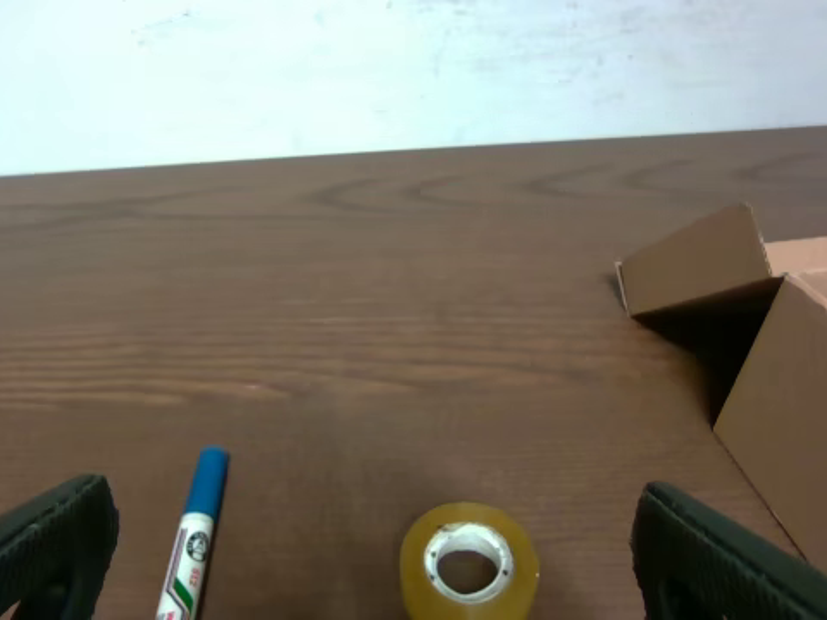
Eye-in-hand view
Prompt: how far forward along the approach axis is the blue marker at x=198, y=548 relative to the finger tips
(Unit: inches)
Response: 4.0 inches

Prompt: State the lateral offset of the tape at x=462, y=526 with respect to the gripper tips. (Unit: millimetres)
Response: right 40 millimetres

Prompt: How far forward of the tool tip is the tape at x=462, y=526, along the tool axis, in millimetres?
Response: 103 millimetres

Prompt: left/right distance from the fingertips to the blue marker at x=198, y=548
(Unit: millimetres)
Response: left 74 millimetres

